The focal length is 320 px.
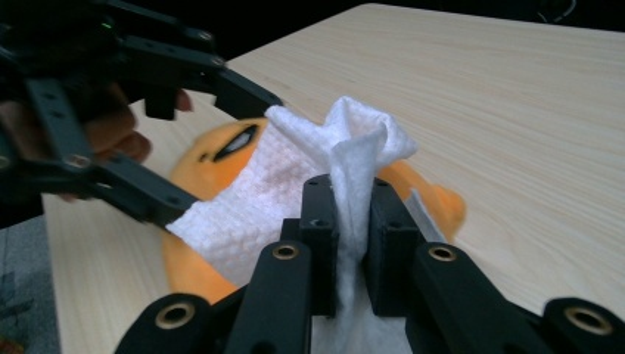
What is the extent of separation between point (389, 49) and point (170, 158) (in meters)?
0.321

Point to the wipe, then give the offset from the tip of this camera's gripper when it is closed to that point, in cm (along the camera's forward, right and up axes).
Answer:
(295, 177), offset (1.0, -1.5, 0.6)

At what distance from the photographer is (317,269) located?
2.95 inches

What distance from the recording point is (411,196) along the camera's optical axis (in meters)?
0.118

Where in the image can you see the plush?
(199, 165)

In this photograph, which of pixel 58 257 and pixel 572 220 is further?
pixel 58 257

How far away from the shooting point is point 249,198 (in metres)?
0.117

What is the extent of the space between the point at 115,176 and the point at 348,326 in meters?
0.093

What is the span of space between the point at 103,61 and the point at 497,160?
0.269 metres

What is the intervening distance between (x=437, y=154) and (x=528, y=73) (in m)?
0.171

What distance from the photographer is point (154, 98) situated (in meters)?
0.183

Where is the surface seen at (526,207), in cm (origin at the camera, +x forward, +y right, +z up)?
(21.3, 14.4, -2.0)

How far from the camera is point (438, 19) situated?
50.0 centimetres

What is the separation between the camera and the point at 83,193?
117 mm

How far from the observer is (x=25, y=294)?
111.0cm

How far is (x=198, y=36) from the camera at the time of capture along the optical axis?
0.179 meters

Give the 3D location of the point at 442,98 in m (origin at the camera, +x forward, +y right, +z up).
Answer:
(0.330, 0.135, 0.081)

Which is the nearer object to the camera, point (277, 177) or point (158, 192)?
point (158, 192)
